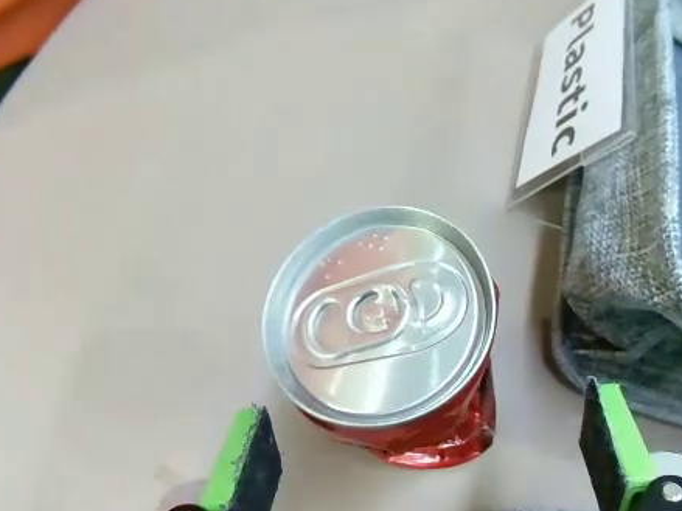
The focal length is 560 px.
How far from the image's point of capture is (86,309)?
9.52 inches

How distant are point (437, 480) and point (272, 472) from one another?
109 mm

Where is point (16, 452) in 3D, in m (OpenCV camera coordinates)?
(-0.145, 0.088, 0.213)

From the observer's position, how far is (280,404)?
22.7 cm

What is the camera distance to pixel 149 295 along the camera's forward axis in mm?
246

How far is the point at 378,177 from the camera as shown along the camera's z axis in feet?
0.894

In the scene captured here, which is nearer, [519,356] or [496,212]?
[519,356]

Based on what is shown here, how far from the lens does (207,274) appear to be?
251 millimetres

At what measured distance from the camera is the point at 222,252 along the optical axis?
0.255 meters

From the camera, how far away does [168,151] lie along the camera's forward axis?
27.8 cm

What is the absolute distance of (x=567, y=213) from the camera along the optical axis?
0.837ft

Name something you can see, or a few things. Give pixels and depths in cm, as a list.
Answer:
- red can (382, 330): 11.7 cm

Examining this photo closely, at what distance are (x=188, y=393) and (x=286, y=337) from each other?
125 mm

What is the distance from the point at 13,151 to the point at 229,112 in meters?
0.128

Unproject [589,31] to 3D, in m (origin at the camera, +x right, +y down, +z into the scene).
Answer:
(0.124, -0.111, 0.247)

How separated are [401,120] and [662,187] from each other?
154 mm

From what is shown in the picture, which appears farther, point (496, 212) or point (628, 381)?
point (496, 212)

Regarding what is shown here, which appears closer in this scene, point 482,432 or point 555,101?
point 482,432
